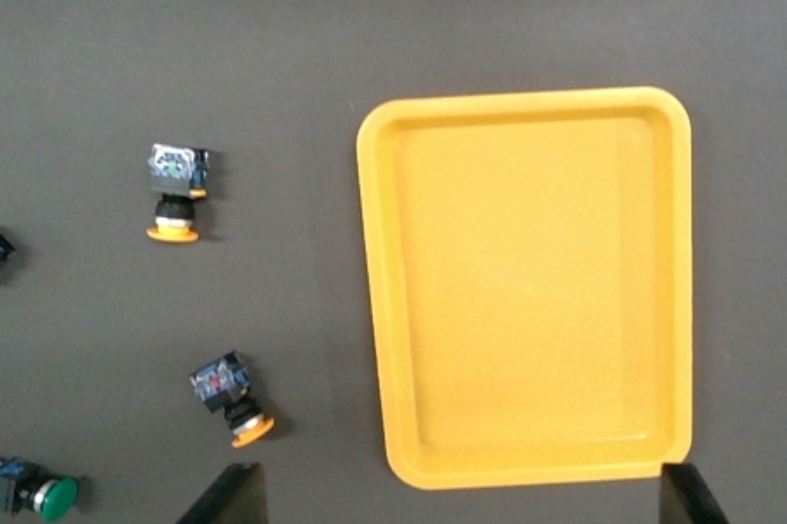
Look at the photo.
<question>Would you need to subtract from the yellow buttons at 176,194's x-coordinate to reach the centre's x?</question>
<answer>no</answer>
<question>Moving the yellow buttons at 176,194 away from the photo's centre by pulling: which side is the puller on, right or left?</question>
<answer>left</answer>
